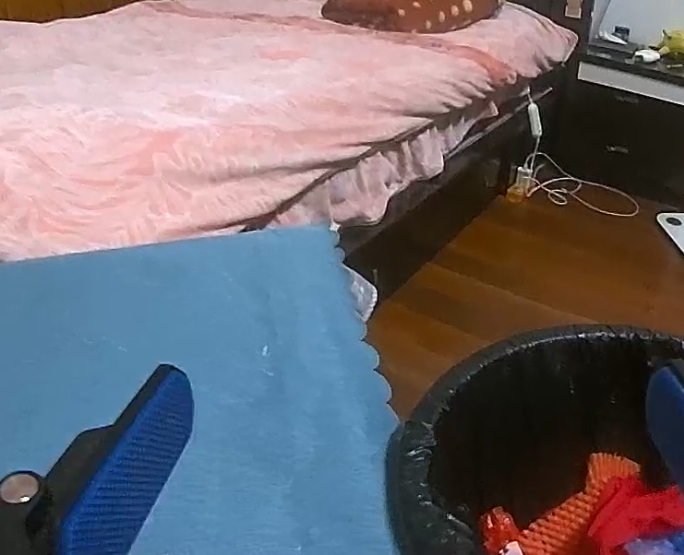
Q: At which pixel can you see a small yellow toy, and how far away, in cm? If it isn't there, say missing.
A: (678, 42), 162 cm
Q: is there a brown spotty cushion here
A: yes
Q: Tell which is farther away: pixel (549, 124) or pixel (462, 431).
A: pixel (549, 124)
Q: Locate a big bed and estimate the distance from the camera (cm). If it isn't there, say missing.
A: (233, 111), 93 cm
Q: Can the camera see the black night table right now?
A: yes
